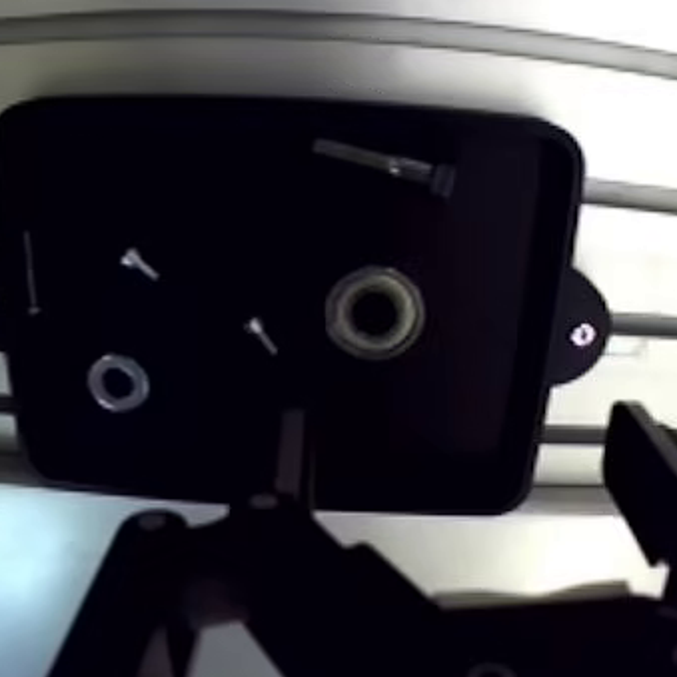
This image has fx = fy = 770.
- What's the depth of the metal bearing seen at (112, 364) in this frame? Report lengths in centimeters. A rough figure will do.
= 28
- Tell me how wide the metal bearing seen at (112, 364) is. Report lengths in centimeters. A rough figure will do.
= 2
